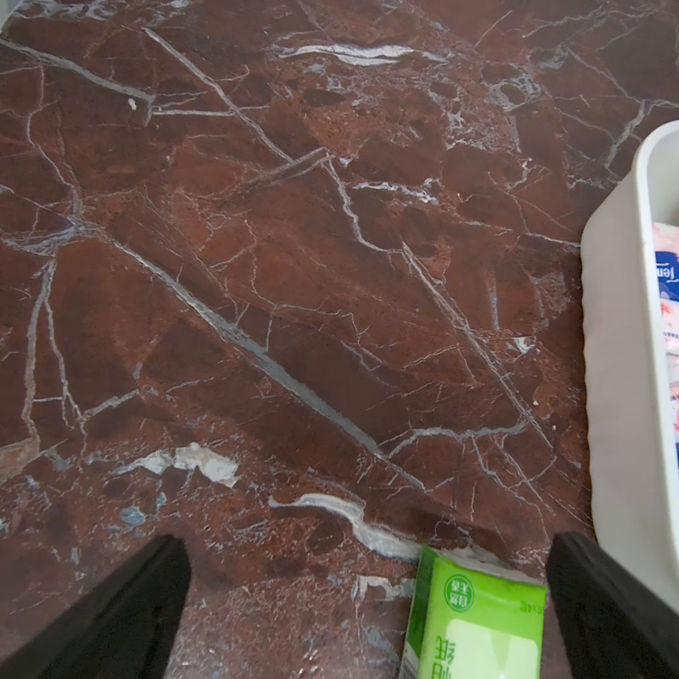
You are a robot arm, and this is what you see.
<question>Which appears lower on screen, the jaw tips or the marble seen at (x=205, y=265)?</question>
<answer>the jaw tips</answer>
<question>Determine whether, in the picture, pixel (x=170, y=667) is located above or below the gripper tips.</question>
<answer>below</answer>
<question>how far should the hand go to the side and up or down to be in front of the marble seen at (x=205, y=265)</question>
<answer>9.1 cm to the left, 2.5 cm up</answer>
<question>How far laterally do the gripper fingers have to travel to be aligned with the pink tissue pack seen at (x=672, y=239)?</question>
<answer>17.8 cm to the right</answer>
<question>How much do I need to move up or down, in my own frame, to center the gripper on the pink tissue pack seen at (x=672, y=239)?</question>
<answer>3.5 cm up</answer>
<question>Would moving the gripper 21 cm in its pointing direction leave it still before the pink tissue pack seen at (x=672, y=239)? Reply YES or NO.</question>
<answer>NO</answer>
